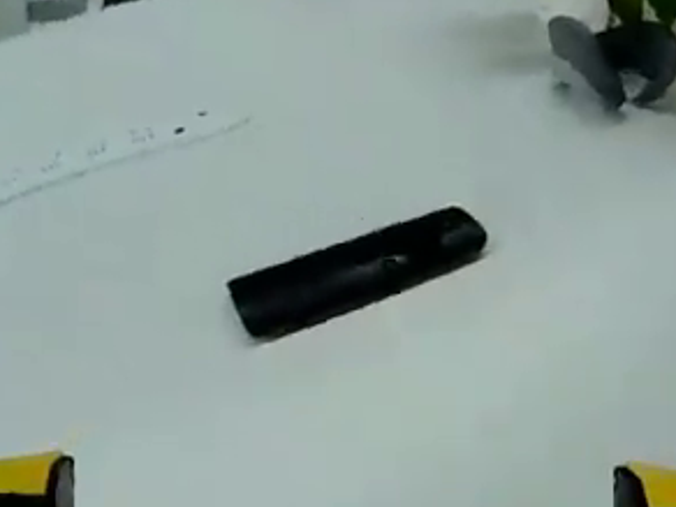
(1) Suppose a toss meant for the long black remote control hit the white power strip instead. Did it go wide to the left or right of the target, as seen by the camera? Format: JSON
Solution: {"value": "left"}
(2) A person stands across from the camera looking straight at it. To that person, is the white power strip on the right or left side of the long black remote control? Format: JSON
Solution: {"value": "right"}
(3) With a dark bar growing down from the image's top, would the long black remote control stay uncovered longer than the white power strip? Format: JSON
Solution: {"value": "yes"}
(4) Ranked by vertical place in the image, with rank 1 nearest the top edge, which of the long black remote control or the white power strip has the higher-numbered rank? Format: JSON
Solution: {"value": "the long black remote control"}
